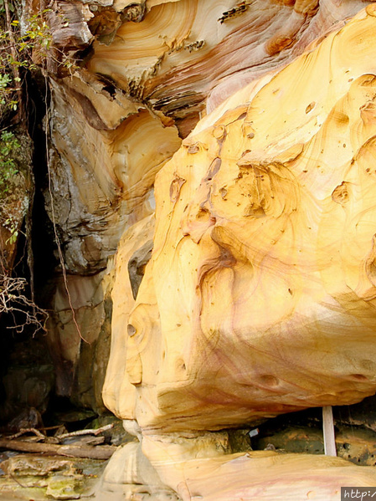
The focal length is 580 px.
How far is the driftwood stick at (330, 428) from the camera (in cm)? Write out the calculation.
Endpoints: (326, 406), (331, 456)
Physical size ~ 37.8 cm
Apparent size = sqrt((331 - 326)**2 + (456 - 406)**2) = 50 px
Distance from the camera = focal length * physical size / apparent size = 580 * 37.8 / 50 = 438.5 cm
